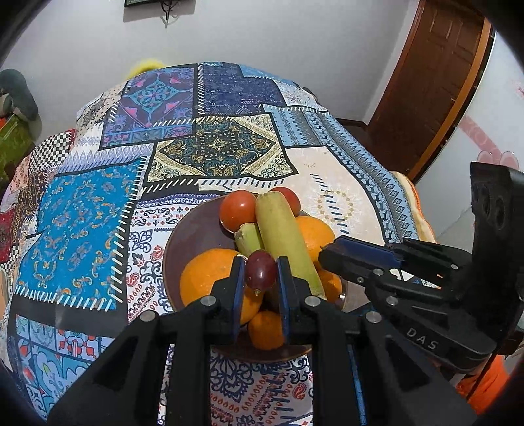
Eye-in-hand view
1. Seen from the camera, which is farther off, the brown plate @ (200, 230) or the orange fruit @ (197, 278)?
I'd go with the brown plate.
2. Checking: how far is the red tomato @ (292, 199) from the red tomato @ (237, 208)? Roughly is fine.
roughly 64 mm
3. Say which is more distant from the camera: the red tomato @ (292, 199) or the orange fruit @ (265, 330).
The red tomato, by depth.
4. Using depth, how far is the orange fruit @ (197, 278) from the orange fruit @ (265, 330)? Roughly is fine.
Just about 64 mm.
